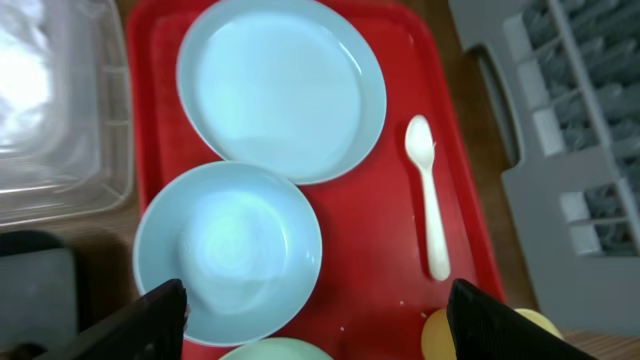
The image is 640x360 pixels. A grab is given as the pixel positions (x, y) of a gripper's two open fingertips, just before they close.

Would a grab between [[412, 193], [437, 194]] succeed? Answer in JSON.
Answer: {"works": true}

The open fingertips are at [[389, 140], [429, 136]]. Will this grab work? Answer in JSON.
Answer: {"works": false, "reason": "off_balance"}

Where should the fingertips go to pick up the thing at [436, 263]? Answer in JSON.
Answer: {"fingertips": [[410, 198], [439, 196]]}

